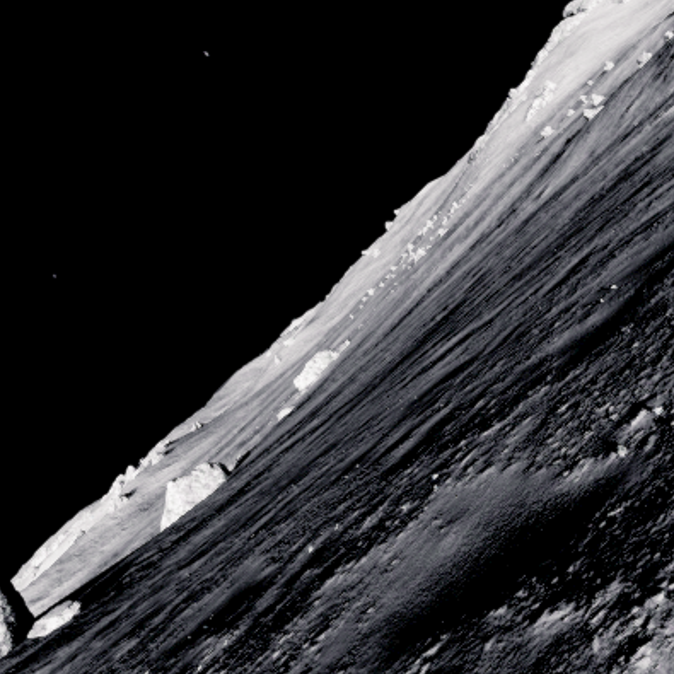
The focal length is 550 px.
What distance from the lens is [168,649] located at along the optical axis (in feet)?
20.4

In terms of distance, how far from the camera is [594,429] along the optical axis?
9.48ft

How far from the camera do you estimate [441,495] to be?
12.6 ft

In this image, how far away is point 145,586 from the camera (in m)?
14.0

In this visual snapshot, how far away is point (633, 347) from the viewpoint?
3.48m

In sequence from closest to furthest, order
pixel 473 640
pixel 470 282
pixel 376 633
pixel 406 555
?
pixel 473 640 → pixel 376 633 → pixel 406 555 → pixel 470 282

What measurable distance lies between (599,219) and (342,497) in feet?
27.7

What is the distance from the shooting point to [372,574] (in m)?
3.58

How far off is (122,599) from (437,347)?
9.83 meters

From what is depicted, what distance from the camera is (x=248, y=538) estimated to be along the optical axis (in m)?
8.84

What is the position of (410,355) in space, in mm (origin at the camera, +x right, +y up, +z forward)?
(2237, -470, 16503)

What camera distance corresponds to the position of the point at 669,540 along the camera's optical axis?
1822 mm

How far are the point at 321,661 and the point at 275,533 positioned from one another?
4441mm

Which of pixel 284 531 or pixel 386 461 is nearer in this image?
pixel 386 461

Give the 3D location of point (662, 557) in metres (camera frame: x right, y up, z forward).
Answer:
(1.03, -0.68, 1.79)

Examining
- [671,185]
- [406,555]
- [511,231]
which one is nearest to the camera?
[406,555]

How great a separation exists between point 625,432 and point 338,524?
3.23m

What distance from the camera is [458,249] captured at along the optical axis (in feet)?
191

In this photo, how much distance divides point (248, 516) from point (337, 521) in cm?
653

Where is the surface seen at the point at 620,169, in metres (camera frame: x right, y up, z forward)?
(9.07, 5.36, 16.48)

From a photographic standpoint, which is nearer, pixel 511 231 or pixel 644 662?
pixel 644 662

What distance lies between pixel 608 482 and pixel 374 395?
11905mm

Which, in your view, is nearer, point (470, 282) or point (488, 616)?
point (488, 616)
